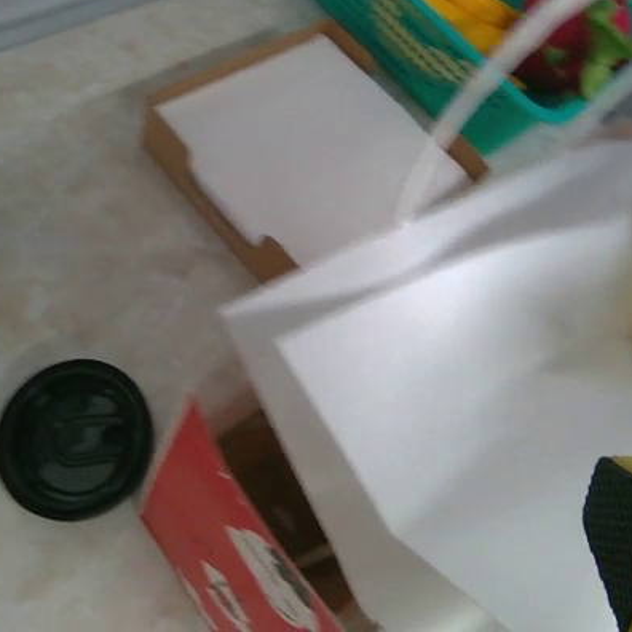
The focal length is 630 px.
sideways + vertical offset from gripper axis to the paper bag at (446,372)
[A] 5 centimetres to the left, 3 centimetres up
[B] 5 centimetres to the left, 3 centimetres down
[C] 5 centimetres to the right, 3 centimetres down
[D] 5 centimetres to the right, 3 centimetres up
C
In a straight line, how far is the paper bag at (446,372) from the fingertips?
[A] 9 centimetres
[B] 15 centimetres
A
